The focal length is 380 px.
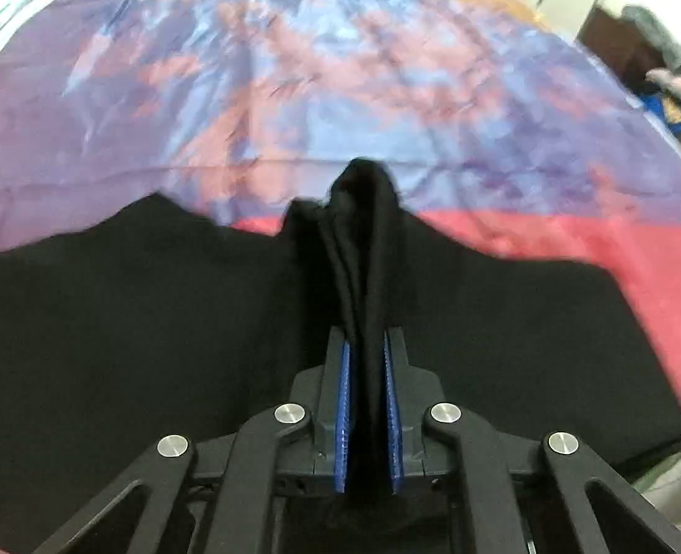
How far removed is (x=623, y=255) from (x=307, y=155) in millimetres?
360

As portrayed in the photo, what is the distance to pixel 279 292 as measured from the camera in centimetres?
21.1

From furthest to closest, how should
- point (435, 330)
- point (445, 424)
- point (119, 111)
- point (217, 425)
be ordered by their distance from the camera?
1. point (119, 111)
2. point (435, 330)
3. point (217, 425)
4. point (445, 424)

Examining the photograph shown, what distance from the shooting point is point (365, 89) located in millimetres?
417

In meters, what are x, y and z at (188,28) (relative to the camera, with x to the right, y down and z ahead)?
(-0.232, -0.356, 0.440)

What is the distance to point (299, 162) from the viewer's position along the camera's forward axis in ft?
1.101

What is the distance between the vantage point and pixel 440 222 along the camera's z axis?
32.3 cm

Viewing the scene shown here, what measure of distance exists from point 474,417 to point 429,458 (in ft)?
0.045

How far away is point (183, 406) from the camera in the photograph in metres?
0.170

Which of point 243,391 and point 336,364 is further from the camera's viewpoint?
point 243,391

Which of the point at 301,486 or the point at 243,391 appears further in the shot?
the point at 243,391

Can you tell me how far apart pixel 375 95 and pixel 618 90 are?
0.721m

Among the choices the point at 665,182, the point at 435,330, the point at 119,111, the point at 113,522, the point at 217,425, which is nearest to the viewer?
the point at 113,522

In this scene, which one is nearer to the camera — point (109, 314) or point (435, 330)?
point (109, 314)

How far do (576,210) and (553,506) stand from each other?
41.0 cm

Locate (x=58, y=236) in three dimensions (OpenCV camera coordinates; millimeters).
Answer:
(-188, -21, 203)

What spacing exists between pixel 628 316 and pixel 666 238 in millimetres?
257

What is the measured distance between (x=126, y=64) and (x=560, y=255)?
0.547 metres

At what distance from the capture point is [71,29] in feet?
1.312

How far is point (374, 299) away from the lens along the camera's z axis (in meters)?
0.117

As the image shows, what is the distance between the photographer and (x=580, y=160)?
17.10 inches

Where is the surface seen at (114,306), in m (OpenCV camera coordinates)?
(-0.128, 0.019, 0.189)

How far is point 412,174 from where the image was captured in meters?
0.352
